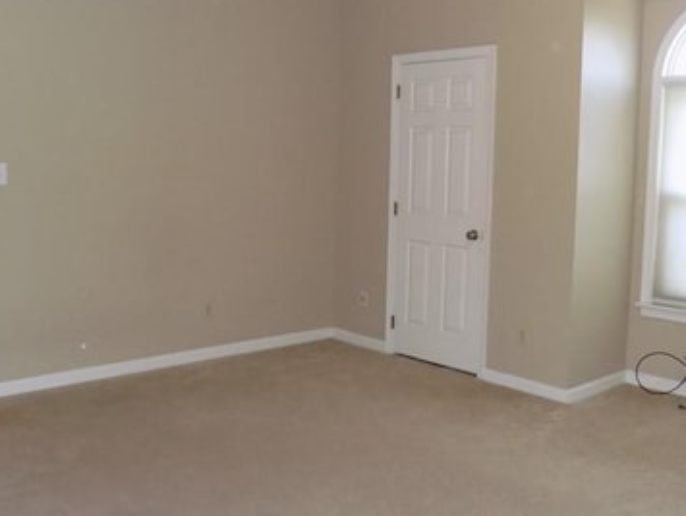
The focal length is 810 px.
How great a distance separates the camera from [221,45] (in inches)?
215

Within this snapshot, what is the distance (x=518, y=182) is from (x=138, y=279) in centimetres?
249

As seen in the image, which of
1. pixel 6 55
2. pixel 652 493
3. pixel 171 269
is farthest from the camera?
pixel 171 269

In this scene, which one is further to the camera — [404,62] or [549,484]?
[404,62]

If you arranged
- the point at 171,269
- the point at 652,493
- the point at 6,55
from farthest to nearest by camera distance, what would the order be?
the point at 171,269
the point at 6,55
the point at 652,493

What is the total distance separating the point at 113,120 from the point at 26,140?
1.85ft

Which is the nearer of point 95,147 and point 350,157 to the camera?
point 95,147

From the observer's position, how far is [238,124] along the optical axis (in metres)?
5.63

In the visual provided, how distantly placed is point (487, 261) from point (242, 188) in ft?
5.86

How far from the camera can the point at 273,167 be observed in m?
5.86

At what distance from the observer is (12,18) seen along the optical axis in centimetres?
451

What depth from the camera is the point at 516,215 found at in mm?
5025

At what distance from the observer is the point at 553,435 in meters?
4.31

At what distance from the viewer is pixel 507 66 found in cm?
498

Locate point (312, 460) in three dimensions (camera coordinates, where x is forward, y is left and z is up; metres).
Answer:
(3.88, 0.15, -0.97)

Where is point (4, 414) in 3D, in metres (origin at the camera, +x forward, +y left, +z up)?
(4.39, 1.85, -0.86)

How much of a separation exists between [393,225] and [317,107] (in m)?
1.08

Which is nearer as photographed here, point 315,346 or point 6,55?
point 6,55

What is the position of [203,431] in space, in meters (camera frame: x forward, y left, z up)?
(4.22, 0.73, -0.90)

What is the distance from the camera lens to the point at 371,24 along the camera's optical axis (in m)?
5.86

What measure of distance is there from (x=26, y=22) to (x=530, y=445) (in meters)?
3.63

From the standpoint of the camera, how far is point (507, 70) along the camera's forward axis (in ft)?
16.4

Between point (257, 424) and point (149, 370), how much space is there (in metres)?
1.26
